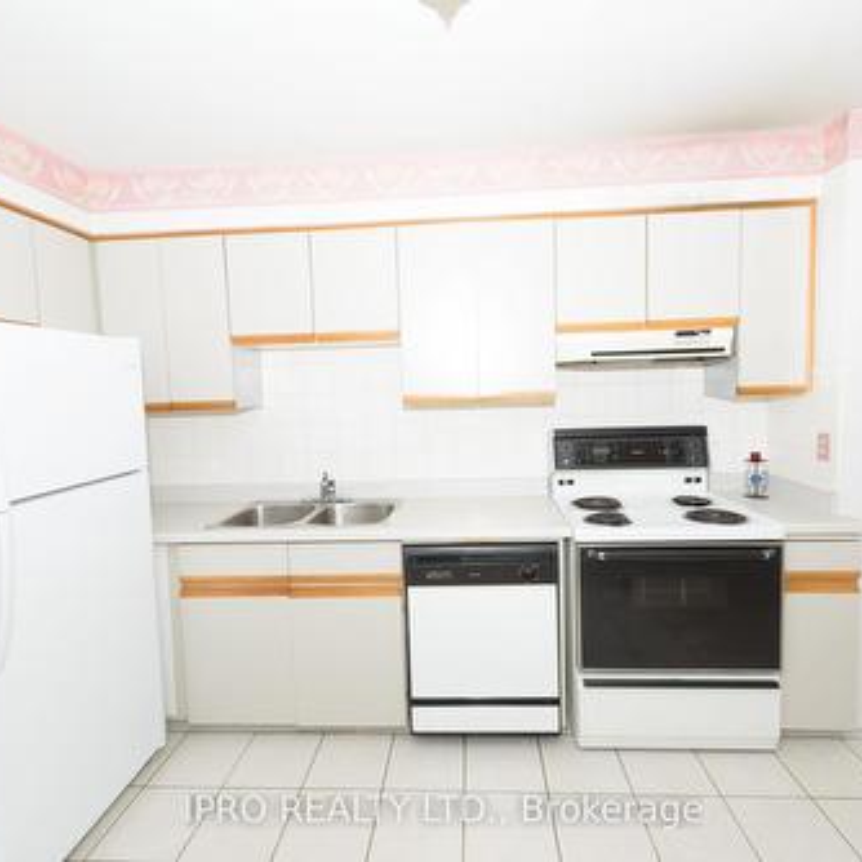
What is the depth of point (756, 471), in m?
2.631
